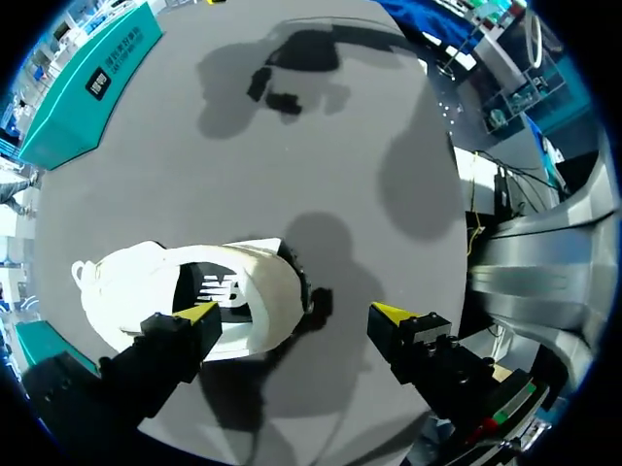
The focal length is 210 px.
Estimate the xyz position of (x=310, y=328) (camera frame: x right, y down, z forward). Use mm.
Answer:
(6, 103, 204)

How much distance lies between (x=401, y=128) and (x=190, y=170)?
28.3 centimetres

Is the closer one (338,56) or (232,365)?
(232,365)

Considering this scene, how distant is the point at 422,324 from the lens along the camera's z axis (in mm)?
66

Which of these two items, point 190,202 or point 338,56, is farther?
point 338,56

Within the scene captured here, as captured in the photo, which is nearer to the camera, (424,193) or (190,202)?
(190,202)

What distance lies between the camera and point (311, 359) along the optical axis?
20.0 centimetres

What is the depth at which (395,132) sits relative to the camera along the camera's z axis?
23.7 centimetres

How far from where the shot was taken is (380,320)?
88 millimetres

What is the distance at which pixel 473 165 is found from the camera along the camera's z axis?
49.7 centimetres

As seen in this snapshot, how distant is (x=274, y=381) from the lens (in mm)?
194

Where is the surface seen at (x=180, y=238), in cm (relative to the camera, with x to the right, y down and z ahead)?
(-14.0, 0.7, 20.2)

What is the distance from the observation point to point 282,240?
0.694ft

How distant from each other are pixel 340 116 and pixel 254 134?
0.366 feet

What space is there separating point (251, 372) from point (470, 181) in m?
0.744

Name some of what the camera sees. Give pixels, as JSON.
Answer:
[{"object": "white shoe", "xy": [146, 281]}]

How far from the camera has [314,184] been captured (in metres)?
0.220

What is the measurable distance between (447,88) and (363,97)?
1.918m
